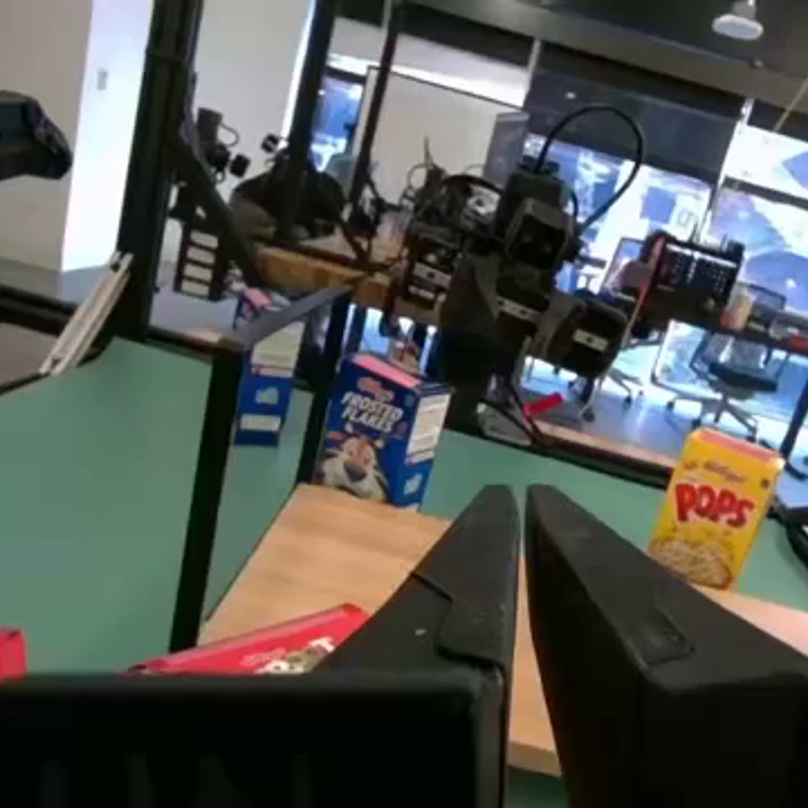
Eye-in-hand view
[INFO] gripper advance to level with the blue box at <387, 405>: 0.37 metres
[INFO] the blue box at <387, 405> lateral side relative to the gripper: Left
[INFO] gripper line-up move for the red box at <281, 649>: Left 0.06 metres and down 0.08 metres
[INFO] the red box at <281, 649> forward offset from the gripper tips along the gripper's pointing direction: 0.07 metres
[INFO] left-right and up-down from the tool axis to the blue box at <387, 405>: Left 0.07 metres and down 0.12 metres
